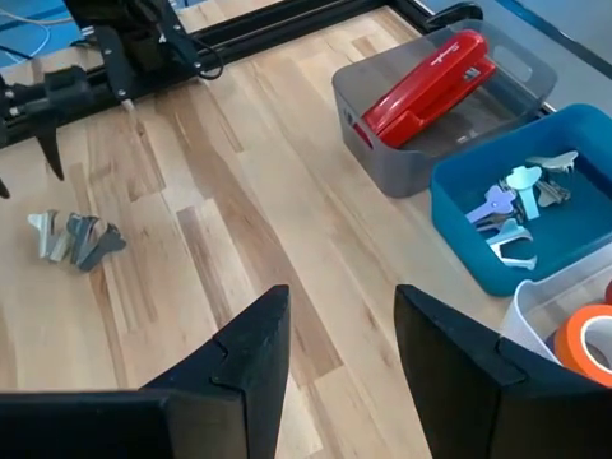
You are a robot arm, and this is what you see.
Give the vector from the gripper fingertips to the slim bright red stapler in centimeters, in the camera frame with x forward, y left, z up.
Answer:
[31.6, -13.5, 17.9]
